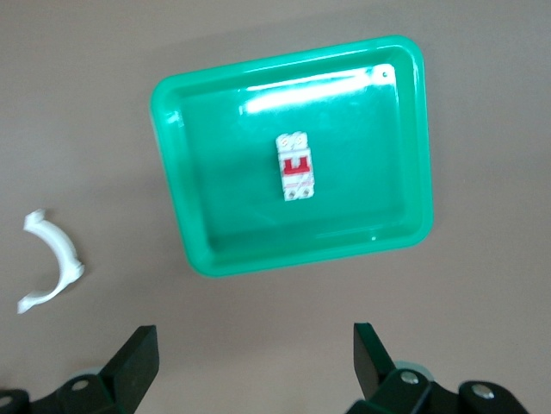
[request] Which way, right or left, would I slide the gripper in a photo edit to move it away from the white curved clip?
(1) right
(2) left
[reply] 1
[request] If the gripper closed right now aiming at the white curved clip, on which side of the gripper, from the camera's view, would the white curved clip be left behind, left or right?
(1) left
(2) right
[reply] 1
